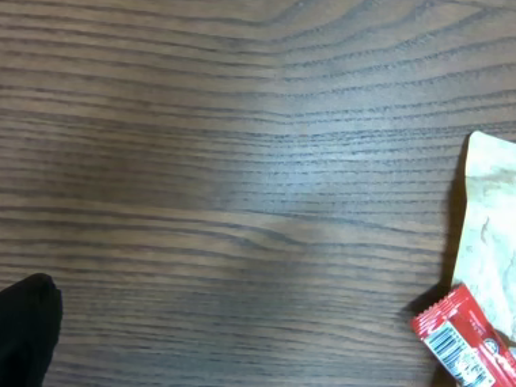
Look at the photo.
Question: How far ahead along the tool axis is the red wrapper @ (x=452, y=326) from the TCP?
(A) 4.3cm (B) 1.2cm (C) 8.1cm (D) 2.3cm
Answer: C

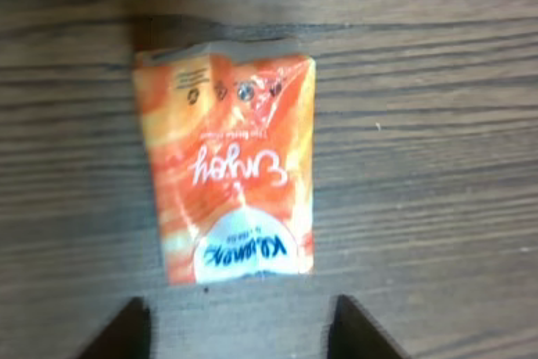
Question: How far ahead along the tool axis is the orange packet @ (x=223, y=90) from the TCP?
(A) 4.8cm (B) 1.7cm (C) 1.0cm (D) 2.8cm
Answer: A

